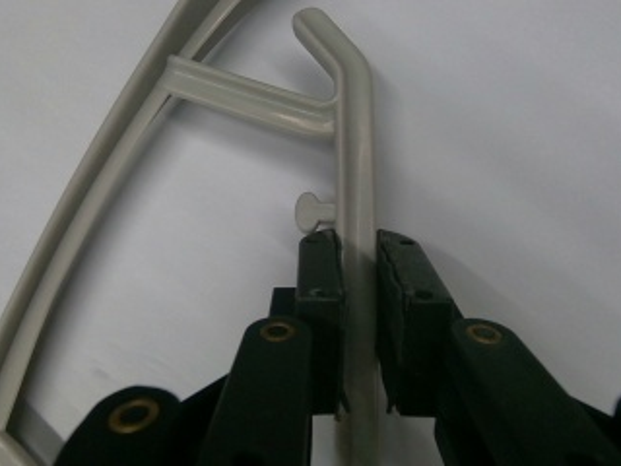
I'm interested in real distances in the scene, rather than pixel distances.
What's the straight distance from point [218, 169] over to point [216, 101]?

20 millimeters

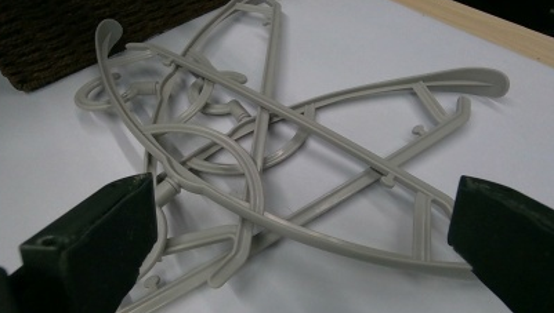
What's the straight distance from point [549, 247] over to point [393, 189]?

172 millimeters

